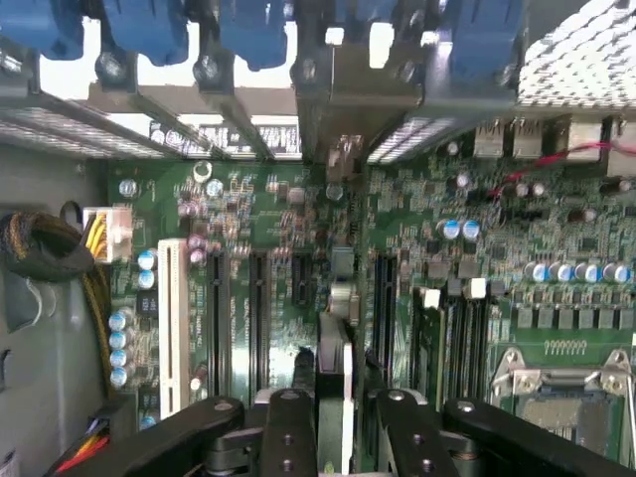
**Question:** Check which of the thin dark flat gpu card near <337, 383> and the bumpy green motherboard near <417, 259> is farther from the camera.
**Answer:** The bumpy green motherboard

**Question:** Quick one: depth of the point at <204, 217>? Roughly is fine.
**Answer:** About 19 cm

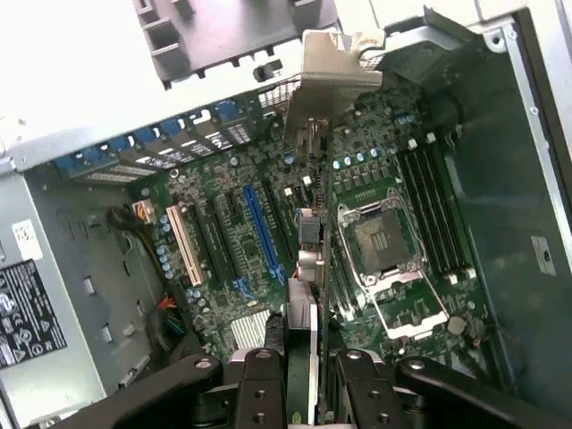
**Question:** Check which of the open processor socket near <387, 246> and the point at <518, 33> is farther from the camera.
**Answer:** The open processor socket near <387, 246>

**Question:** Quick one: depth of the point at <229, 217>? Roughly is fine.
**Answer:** About 37 cm

